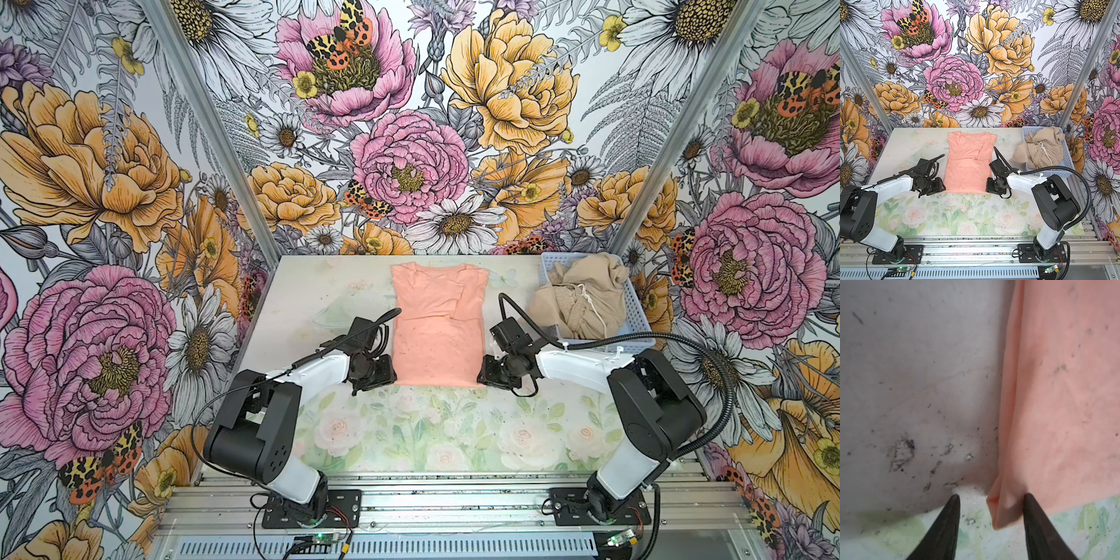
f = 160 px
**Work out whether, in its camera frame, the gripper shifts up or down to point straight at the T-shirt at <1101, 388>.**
up

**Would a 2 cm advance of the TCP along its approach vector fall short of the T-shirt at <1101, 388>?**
yes

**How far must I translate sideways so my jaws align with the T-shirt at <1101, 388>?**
right 7.1 cm

